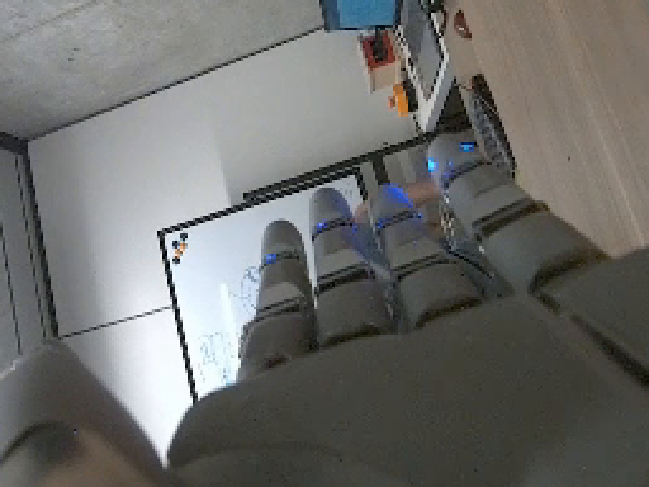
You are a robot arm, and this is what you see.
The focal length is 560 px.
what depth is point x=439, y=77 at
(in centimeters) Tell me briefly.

Looks like 140 cm.

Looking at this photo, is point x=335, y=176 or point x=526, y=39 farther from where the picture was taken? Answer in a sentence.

Point x=335, y=176 is further.

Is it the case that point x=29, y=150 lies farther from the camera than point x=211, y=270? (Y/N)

Y

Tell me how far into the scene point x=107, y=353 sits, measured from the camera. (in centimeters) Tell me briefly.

About 226 cm from the camera.

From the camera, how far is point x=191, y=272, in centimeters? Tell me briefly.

201 cm.

